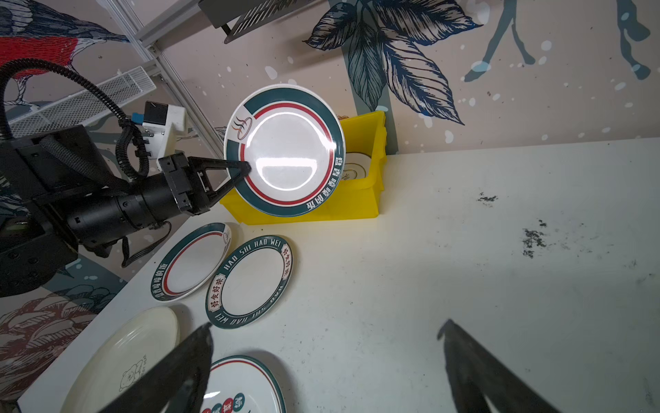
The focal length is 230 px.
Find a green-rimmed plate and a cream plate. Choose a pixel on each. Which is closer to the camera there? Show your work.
Green-rimmed plate: at (285, 134), depth ≈ 34.8 cm
Cream plate: at (145, 339), depth ≈ 42.8 cm
Depths: 34.8 < 42.8
Closer: green-rimmed plate
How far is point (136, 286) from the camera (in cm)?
56.3
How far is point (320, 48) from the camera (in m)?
0.506
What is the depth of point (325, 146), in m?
0.346
